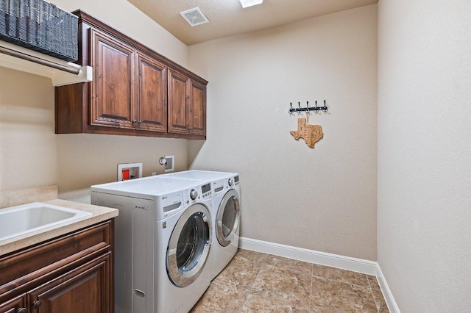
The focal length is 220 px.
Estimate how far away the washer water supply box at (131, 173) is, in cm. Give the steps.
Edges: (117, 172), (142, 171)
Physical span ≈ 25.9 cm
Apparent span = √((142 − 117)² + (172 − 171)²) = 25 px
Depth = focal length × physical span / apparent span = 220 × 25.9 / 25 = 227.9 cm
